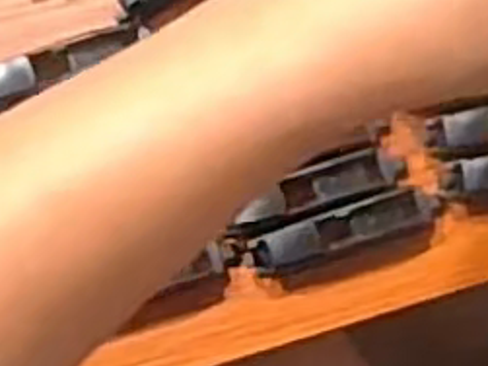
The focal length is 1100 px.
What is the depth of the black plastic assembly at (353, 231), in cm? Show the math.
Edges: (250, 262), (437, 201)
True size ~ 7.4 cm
Apparent size = sqrt((437 - 250)**2 + (262 - 201)**2) = 197 px
Depth = focal length * true size / apparent size = 1100 * 7.4 / 197 = 41.3 cm
